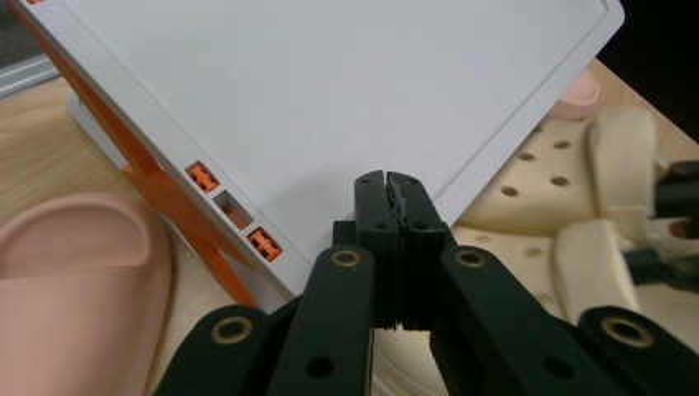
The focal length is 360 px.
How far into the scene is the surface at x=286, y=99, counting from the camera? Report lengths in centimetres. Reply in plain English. Looking through the camera, the surface at x=286, y=99 is about 12 centimetres away.
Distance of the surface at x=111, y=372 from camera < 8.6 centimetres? no
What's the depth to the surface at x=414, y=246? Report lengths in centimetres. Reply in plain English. From the viewpoint of this photo, the surface at x=414, y=246 is 8 centimetres away.
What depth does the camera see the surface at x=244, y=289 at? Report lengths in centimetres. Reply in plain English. From the viewpoint of this photo, the surface at x=244, y=289 is 24 centimetres away.
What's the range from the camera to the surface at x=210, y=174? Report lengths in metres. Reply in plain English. The camera is separated from the surface at x=210, y=174 by 0.10 metres.
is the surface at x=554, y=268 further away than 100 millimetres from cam yes
